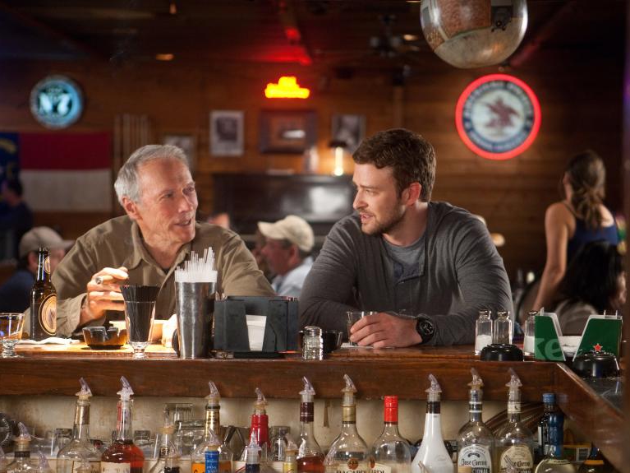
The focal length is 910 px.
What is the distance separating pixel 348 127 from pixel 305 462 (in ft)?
26.8

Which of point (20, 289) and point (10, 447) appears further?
point (20, 289)

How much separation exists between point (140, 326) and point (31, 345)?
44cm

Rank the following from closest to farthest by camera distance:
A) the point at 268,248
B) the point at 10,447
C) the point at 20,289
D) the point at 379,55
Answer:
the point at 10,447 < the point at 20,289 < the point at 268,248 < the point at 379,55

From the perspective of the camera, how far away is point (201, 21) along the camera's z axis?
8.62 metres

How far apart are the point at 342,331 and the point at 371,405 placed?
2.27ft

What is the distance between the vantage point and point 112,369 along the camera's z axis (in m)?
2.26

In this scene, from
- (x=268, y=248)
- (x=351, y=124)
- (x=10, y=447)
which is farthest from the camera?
(x=351, y=124)

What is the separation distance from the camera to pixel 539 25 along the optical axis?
8.31m

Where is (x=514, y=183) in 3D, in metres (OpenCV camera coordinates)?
(2.20, -0.59, 9.99)

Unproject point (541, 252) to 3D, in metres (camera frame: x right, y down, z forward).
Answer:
(2.50, 0.18, 9.97)

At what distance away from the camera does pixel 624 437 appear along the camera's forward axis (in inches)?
53.9

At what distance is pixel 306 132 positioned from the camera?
10.1 metres

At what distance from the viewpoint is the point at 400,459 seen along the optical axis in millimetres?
2124

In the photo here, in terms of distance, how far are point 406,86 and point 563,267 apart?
197 inches

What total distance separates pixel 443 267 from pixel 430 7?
1.00 m

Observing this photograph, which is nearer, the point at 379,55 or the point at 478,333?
the point at 478,333

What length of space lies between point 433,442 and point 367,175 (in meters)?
1.49

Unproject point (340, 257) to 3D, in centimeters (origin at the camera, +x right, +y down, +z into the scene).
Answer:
(9, 8, 332)

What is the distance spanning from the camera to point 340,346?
2626mm

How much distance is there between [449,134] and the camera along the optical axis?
10.0m

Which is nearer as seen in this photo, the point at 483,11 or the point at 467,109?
the point at 483,11

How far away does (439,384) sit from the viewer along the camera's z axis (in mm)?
2229
